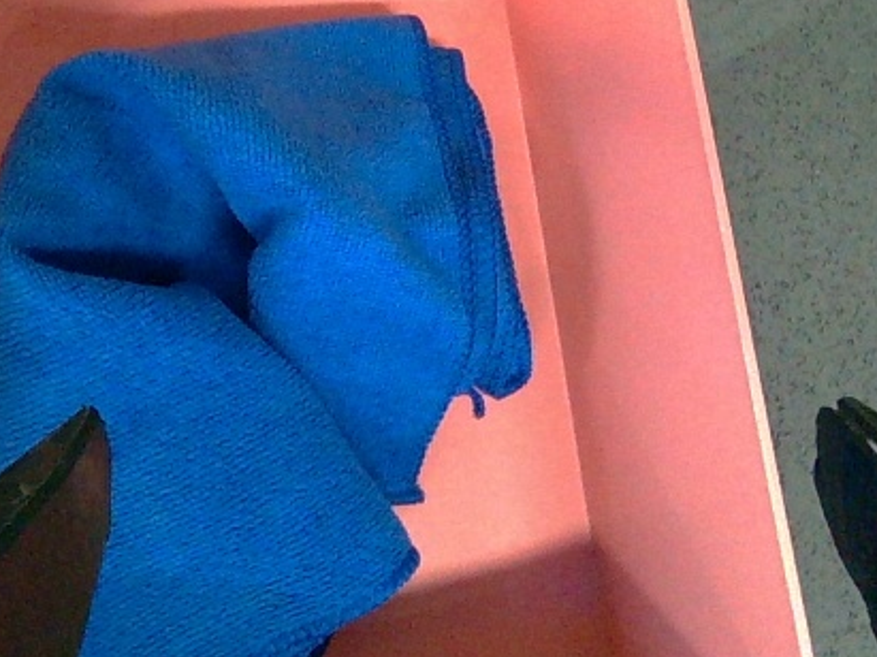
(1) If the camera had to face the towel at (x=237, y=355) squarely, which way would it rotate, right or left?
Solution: left
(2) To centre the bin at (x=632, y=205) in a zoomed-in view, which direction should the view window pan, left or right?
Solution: right
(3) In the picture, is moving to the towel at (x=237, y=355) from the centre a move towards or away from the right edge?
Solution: away from
